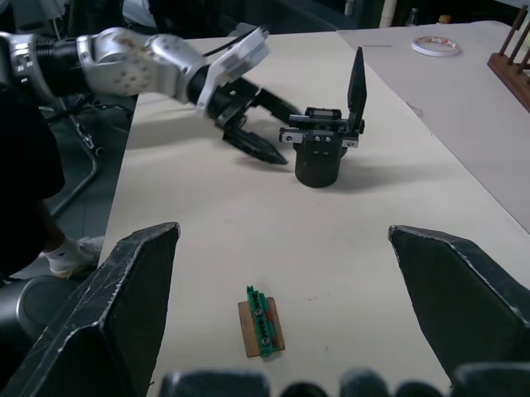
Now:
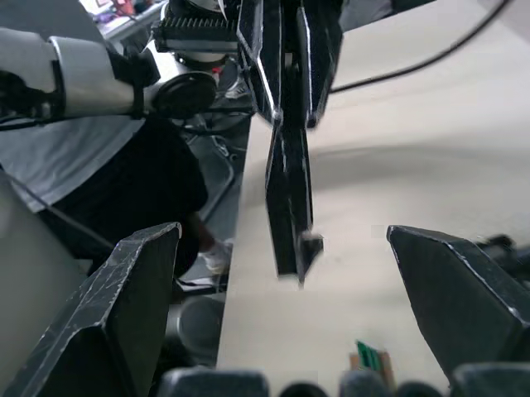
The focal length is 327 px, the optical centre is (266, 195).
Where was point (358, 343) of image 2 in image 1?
[249, 289]
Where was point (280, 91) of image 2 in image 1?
moved
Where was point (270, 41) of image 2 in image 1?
moved
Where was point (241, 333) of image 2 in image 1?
hidden
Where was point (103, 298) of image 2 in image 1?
on the gripper
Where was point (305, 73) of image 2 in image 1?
moved
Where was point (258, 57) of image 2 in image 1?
moved
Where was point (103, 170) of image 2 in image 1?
out of view
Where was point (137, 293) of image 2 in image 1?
on the gripper
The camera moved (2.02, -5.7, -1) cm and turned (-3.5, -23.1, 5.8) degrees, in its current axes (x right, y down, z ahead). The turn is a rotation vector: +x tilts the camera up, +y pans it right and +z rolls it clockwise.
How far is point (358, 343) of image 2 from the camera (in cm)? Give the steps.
Match in image 1: (249, 289)
Lens distortion: small
Without the rotation = (249, 289) rotated by (3.5, 23.1, -5.8) degrees = (394, 267)
Parallax in y = 267 − 343 = -76 px
Pixels from centre = 267 − 195 = 72 px
Depth = (focal length × move down − pixels from centre × move ahead) ÷ parallax = (327 × (-5.7) − 72 × (-1)) ÷ (-76) = (-1863.9 − (-72)) ÷ (-76) = -1791.9 ÷ (-76) = 23.6 cm
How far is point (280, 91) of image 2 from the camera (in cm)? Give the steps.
Match in image 1: it moved, so can't triangulate
Depth by eye ≈ 10.0 cm
